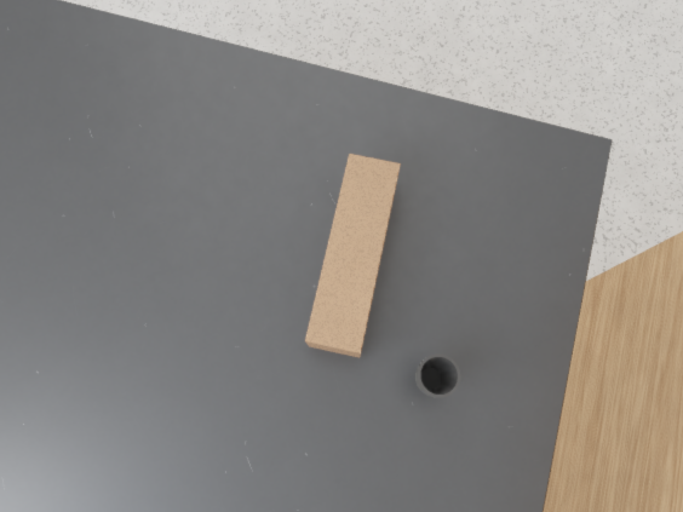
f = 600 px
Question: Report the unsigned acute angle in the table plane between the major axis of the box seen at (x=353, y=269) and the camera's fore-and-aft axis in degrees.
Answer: 16°

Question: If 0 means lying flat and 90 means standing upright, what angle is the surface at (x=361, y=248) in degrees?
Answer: 0°

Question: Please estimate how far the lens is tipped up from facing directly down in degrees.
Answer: 14°

